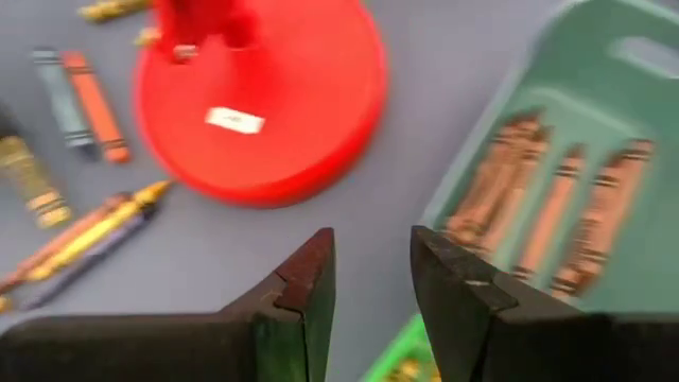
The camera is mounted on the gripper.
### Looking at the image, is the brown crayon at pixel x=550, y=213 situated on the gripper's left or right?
right

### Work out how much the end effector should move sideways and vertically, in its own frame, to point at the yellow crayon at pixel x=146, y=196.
left 12.6 cm / down 2.1 cm

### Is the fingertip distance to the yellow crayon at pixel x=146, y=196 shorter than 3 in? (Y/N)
N

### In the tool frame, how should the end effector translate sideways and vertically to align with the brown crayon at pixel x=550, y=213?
right 10.1 cm / down 2.1 cm

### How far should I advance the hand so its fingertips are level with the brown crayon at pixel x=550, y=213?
~7.1 cm

